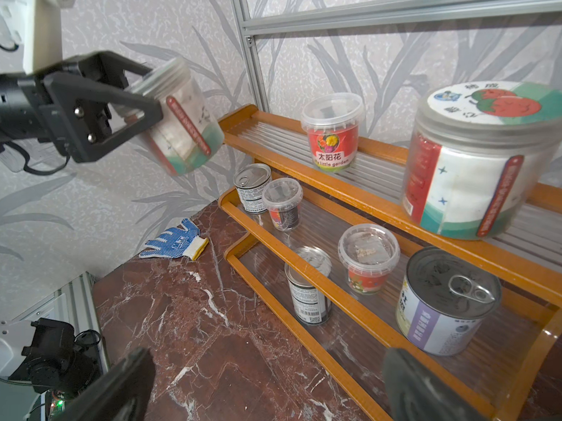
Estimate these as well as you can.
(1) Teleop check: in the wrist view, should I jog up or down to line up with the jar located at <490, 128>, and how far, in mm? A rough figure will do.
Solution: 68 mm up.
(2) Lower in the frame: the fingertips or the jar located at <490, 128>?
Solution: The fingertips.
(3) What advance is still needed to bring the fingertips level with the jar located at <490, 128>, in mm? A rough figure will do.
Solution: Around 90 mm.
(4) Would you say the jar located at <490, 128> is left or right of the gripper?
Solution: Right.
